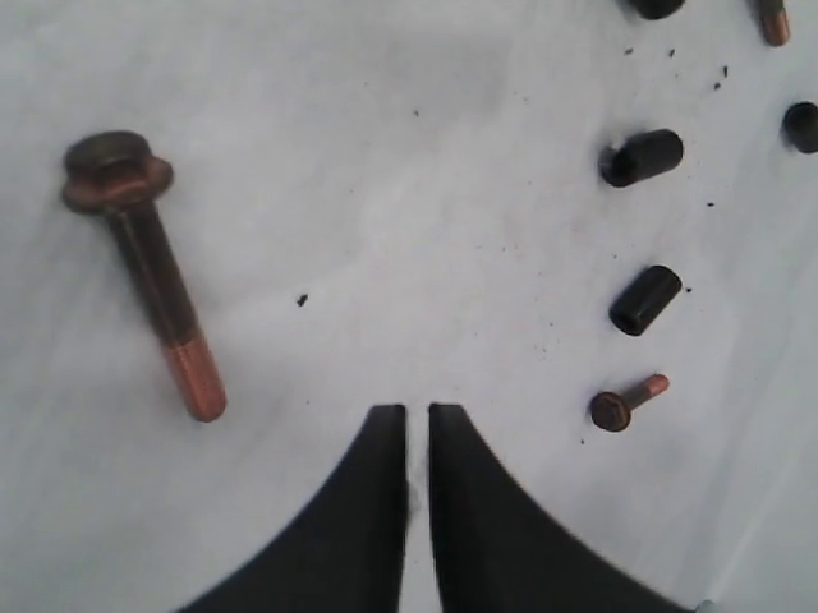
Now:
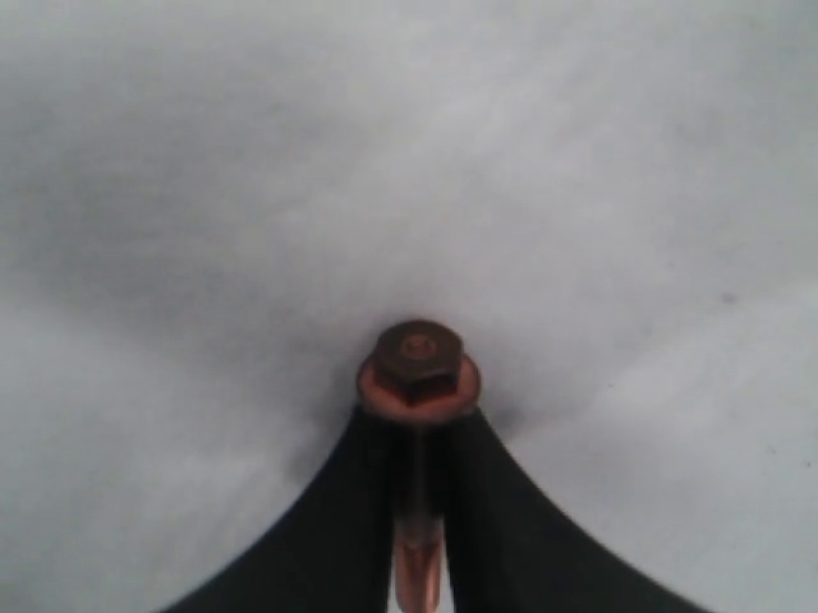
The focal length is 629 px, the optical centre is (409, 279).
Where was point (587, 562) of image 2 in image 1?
on the gripper
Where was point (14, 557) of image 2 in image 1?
out of view
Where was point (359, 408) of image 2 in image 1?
on the gripper
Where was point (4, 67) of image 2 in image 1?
out of view
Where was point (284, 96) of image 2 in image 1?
out of view
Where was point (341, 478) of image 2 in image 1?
on the gripper
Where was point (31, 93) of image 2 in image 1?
out of view
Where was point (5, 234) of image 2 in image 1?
out of view
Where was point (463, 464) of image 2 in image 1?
on the gripper
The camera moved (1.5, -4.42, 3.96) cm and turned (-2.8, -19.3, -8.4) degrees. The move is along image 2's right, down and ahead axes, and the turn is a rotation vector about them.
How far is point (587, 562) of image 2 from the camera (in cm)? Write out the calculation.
Match in image 1: it moves with the camera, so can't triangulate
Depth by eye ≈ 6.8 cm
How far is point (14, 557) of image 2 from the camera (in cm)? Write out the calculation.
Match in image 1: out of view, so can't triangulate
Depth by eye ≈ 10.8 cm
